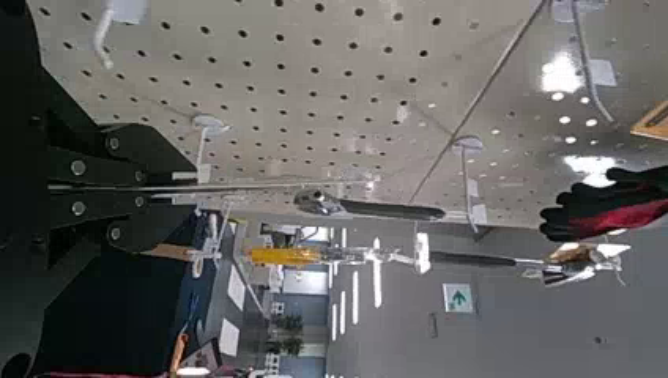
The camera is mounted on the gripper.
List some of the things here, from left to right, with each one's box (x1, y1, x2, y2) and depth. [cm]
green potted plant: [273, 315, 302, 334], 536.7 cm
green potted plant: [282, 337, 304, 356], 523.9 cm
white pegboard hook: [452, 135, 484, 233], 38.0 cm
black and red glove: [540, 167, 668, 241], 34.1 cm

